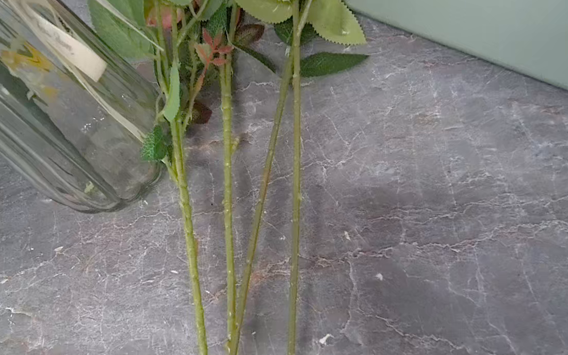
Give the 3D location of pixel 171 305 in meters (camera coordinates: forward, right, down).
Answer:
(0.218, -0.075, 0.079)

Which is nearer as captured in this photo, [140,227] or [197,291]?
[197,291]

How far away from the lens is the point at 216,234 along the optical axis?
9.22 inches

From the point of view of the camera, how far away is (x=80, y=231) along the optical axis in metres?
0.250

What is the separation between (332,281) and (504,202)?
11.1 cm

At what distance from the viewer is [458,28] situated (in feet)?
0.797

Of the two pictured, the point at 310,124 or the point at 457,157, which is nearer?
the point at 457,157

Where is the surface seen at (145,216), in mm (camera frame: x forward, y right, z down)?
(247, -103, 28)

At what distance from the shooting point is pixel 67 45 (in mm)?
167

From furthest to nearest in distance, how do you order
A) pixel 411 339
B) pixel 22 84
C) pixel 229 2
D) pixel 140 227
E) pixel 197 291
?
pixel 229 2
pixel 140 227
pixel 197 291
pixel 411 339
pixel 22 84

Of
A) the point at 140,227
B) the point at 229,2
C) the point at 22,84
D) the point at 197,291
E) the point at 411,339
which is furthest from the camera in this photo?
the point at 229,2

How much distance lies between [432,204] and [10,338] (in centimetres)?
29.9

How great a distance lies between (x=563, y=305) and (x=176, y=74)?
0.833 ft

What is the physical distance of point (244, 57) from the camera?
294mm

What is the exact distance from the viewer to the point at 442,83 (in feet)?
0.839

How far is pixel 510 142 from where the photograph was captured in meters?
0.231

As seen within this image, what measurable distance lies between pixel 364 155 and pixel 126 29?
0.176 metres

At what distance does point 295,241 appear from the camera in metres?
0.206

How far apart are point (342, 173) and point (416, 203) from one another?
0.050m

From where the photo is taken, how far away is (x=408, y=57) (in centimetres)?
26.9

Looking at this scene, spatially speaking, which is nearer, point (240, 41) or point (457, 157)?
point (457, 157)

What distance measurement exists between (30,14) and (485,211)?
257 mm

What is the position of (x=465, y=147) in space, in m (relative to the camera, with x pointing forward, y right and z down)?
(0.234, 0.115, -0.017)
